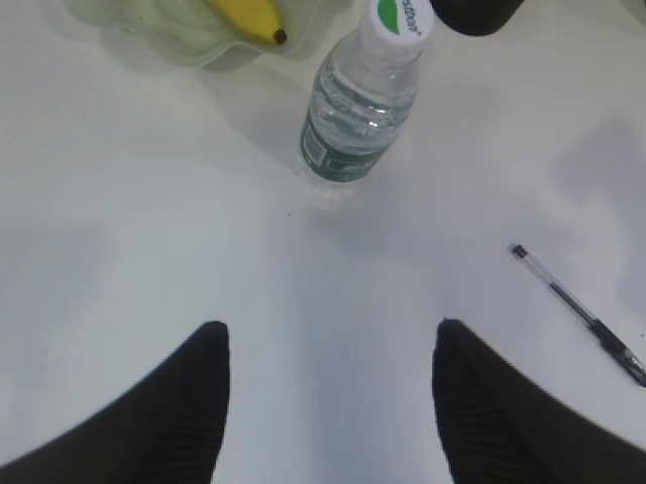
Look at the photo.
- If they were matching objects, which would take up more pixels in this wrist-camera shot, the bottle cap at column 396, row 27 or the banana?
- the bottle cap
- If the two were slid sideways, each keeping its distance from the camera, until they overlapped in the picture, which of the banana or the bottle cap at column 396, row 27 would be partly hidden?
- the banana
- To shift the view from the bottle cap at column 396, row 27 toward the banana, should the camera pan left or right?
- left
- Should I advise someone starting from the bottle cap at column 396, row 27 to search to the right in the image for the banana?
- no
